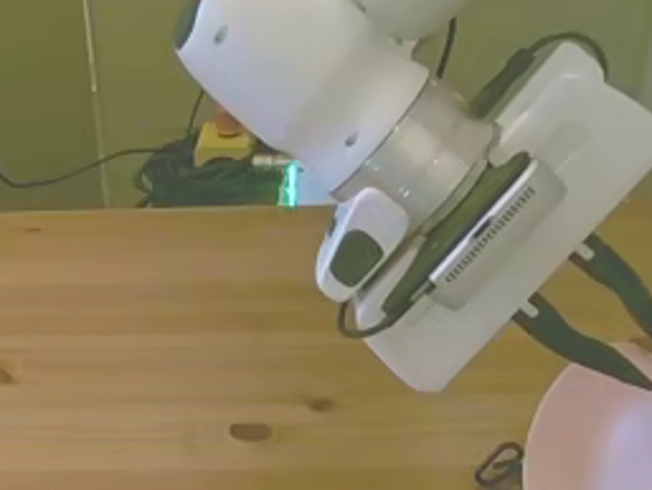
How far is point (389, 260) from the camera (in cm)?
55.8
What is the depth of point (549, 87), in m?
0.53
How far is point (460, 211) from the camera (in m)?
0.54
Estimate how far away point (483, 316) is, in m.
0.56
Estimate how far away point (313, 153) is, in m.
0.54
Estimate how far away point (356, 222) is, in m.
0.54
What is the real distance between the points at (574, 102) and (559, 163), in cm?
3.3
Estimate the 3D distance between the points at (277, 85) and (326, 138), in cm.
3.8
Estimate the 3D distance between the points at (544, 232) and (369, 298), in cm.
10.1
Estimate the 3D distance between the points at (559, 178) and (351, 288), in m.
0.12
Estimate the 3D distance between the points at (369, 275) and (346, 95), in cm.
10.0
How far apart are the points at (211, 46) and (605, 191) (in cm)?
22.4
